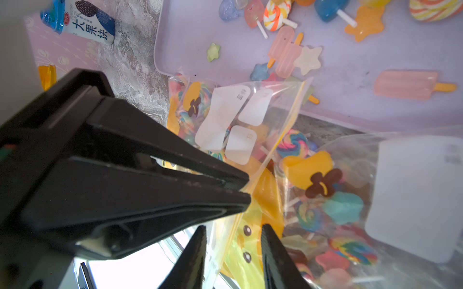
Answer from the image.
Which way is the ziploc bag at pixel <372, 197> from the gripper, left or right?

Confirmed: right.

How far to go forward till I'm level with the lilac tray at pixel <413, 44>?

6 centimetres.

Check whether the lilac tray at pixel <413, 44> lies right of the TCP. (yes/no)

yes

